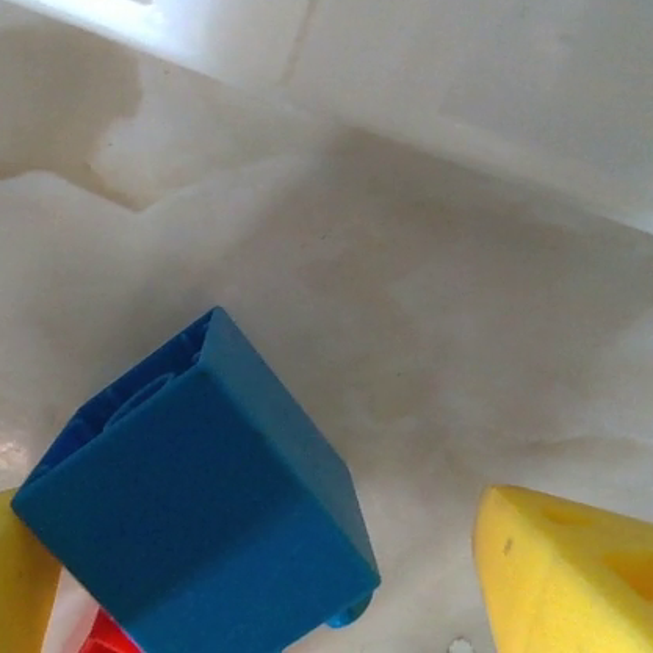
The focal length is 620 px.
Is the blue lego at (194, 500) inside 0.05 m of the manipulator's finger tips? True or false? true
